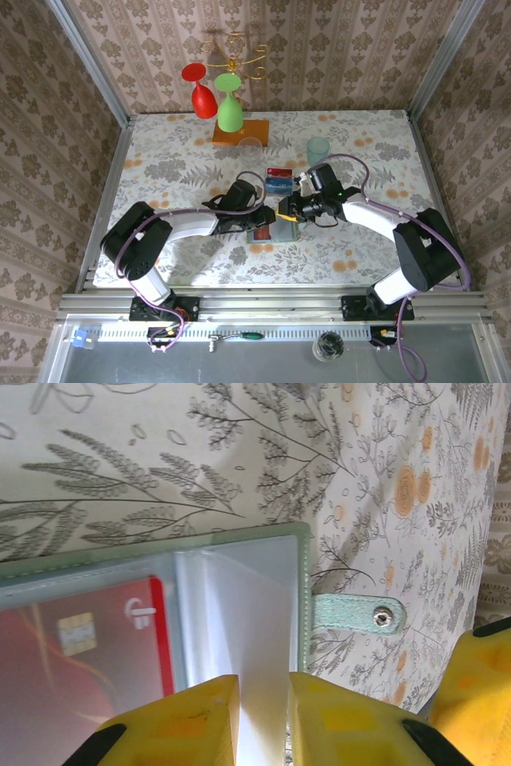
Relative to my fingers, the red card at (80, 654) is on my left.
